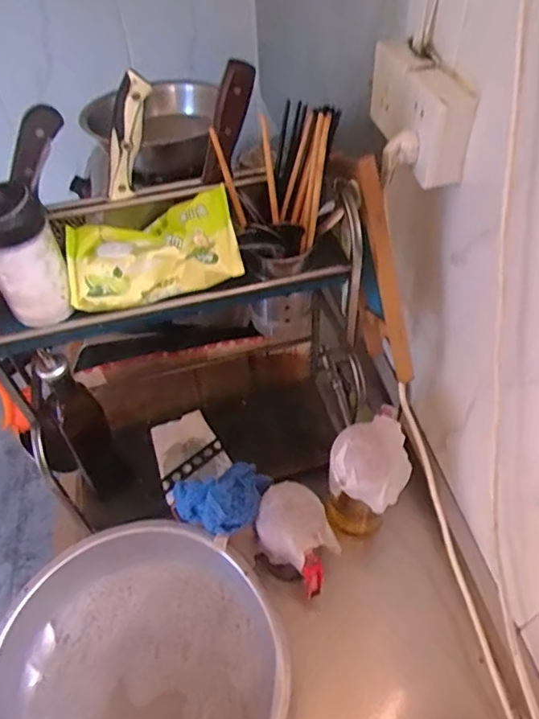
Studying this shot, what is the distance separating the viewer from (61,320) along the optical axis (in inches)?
21.47

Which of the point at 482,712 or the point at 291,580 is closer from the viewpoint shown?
the point at 482,712

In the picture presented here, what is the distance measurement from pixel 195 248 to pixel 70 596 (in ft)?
1.476

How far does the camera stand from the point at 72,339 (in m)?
0.541

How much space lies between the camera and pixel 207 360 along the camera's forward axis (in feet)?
2.677

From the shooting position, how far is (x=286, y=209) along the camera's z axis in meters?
0.561

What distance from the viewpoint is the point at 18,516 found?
1647mm

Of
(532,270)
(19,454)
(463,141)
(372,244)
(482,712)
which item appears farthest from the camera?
(19,454)

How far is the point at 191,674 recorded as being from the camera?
61.3cm

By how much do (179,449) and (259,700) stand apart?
0.364 metres

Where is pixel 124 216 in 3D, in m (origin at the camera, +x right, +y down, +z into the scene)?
(-0.155, -0.152, 0.556)

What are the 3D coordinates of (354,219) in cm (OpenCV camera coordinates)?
(8.8, -14.5, 54.1)

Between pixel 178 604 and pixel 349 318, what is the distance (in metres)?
0.405

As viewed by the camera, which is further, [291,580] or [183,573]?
[291,580]

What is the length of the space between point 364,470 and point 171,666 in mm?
319

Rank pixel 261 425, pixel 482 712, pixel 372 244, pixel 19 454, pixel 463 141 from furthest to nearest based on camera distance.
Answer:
pixel 19 454 > pixel 261 425 > pixel 482 712 > pixel 372 244 > pixel 463 141

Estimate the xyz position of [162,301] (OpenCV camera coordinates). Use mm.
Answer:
(-114, -62, 556)

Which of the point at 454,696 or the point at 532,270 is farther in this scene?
the point at 454,696

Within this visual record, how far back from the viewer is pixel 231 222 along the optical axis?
0.510 m

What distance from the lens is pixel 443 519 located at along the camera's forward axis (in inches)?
26.76

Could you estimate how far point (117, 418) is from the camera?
82.9 cm

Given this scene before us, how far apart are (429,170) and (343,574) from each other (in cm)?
54.9

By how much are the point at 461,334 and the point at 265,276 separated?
0.244 meters
